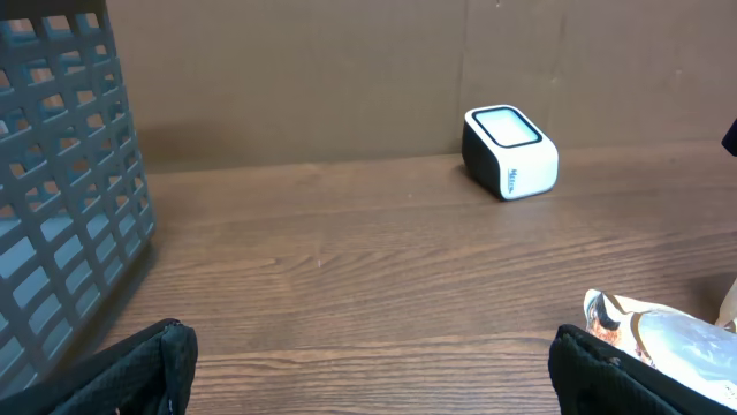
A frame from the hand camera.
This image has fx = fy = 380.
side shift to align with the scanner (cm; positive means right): +17.7
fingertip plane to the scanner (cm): 38.2
